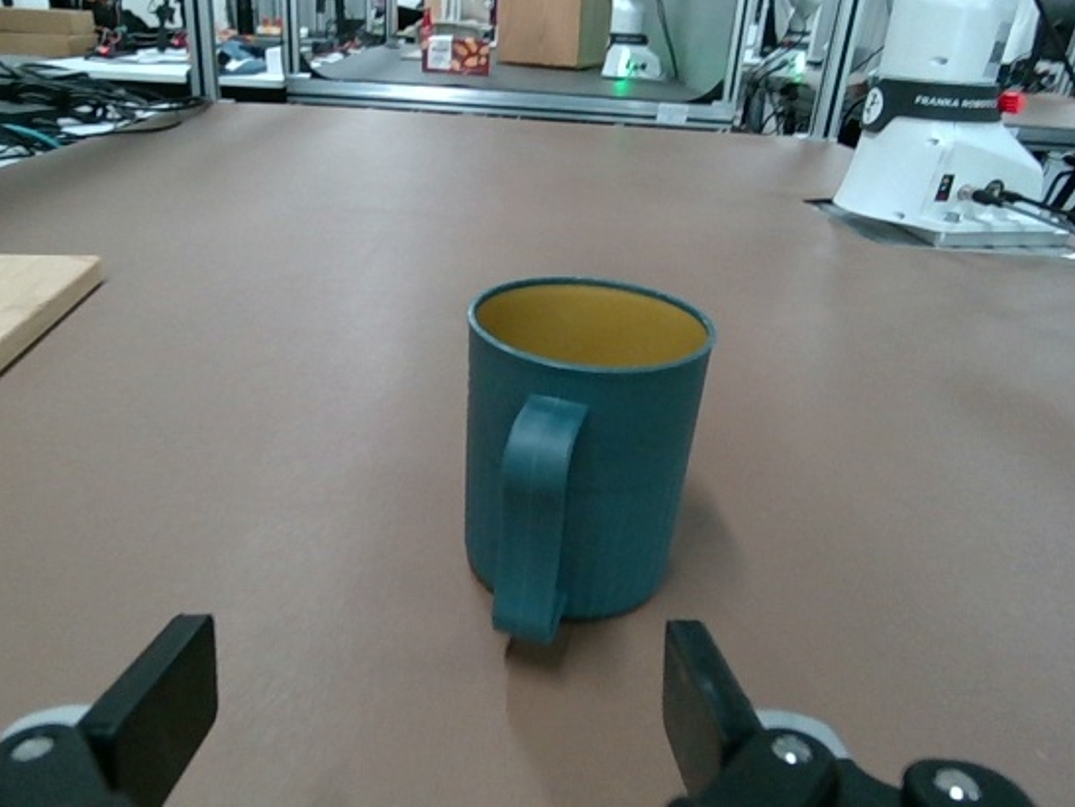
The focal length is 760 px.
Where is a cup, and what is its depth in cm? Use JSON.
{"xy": [587, 370], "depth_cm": 20.7}
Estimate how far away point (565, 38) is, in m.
2.77
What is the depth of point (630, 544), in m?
0.24
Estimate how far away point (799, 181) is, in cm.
101.8
